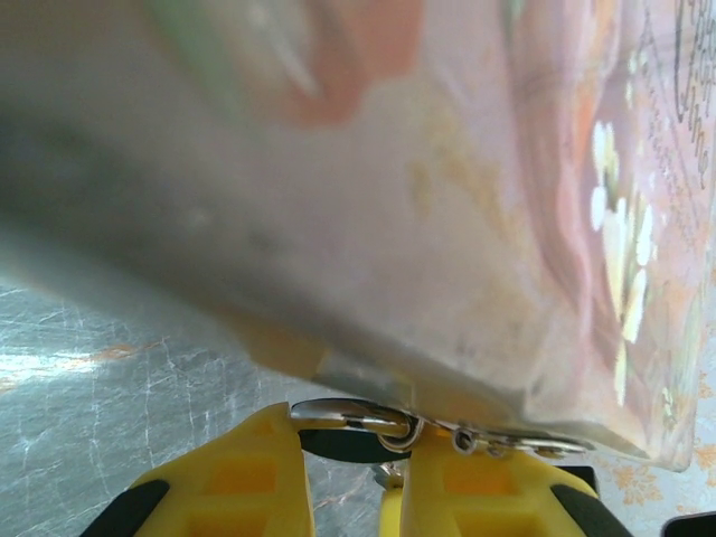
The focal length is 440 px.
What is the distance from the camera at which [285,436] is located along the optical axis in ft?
0.254

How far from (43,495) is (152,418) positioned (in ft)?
0.133

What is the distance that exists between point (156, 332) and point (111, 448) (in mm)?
48

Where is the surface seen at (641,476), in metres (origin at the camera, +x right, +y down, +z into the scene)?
(0.363, 0.259, 0.547)

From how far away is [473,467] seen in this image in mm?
68

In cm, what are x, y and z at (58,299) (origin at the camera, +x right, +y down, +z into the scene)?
(-8.8, 0.9, 13.1)

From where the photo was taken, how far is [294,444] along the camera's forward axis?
0.245ft

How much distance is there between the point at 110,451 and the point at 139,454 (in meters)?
0.013

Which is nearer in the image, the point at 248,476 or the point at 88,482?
the point at 248,476

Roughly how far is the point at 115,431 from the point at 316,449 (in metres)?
0.126

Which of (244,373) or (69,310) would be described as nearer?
(69,310)

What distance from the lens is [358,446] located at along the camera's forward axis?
8.1 centimetres

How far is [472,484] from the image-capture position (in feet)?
0.211

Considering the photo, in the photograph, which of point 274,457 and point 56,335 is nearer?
point 274,457

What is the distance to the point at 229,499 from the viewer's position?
60 mm

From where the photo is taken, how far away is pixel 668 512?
0.525 metres

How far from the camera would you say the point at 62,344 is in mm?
138

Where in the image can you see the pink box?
(448, 224)
